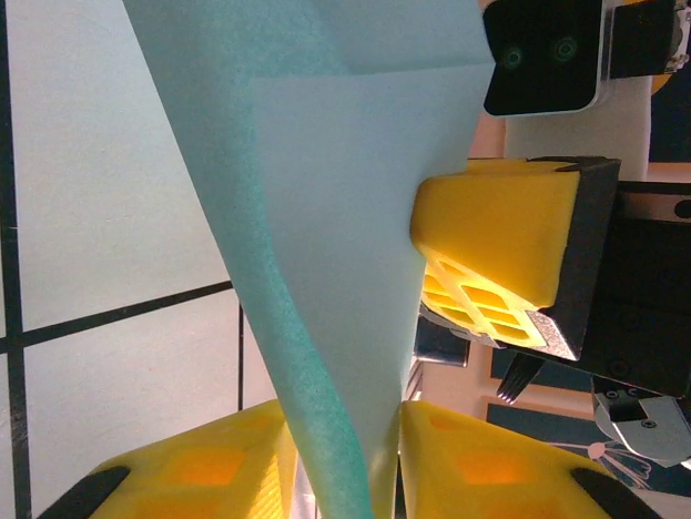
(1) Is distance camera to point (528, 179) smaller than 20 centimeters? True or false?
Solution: True
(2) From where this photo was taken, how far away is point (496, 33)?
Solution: 16.4 centimeters
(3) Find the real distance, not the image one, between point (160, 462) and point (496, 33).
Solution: 17.4 centimeters
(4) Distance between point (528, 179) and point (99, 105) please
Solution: 11.6 centimeters
